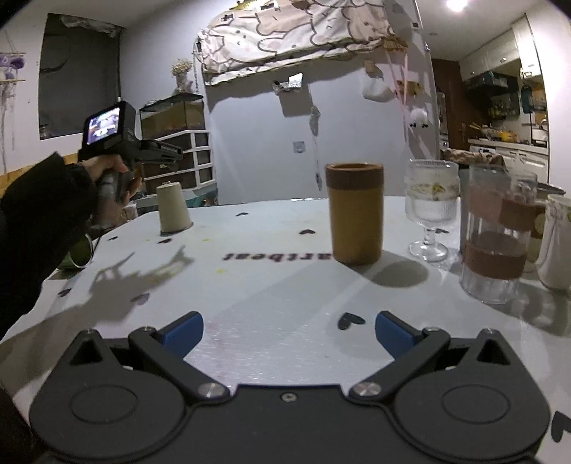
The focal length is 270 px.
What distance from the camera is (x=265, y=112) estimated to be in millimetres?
1228

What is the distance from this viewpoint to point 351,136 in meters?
1.170

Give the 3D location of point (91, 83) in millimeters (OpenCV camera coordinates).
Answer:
(-1178, -922, 1102)

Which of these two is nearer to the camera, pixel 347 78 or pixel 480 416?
pixel 480 416

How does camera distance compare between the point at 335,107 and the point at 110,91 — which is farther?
the point at 110,91

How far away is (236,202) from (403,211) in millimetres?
1058

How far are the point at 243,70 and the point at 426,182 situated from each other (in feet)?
3.911

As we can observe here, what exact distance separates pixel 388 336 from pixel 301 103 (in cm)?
125.5

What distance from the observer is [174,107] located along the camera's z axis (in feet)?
3.710

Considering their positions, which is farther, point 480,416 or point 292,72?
point 292,72

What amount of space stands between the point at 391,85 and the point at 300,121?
0.477m

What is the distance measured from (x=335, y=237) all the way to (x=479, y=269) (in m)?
0.181

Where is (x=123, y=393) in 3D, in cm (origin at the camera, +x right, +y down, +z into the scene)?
(-3.9, 3.7, 4.6)

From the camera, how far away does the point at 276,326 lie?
9.06 inches

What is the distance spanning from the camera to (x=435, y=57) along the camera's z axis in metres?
2.402

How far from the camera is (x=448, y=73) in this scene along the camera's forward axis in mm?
2468

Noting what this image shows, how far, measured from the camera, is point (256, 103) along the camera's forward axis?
48.09 inches

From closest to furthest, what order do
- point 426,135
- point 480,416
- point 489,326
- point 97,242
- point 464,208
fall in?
1. point 480,416
2. point 489,326
3. point 464,208
4. point 97,242
5. point 426,135

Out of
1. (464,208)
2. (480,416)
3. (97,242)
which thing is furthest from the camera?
(97,242)

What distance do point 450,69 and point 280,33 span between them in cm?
279.5

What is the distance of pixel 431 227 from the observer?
11.80 inches

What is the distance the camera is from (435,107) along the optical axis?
3.346 feet

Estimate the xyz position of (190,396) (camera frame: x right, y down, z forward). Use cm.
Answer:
(-2.3, 4.0, 5.3)
